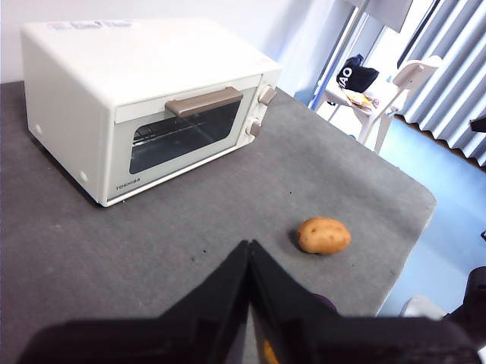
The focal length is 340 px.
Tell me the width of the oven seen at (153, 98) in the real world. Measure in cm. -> 28.0 centimetres
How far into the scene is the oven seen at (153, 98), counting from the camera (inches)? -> 16.9 inches
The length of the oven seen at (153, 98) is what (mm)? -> 408 millimetres
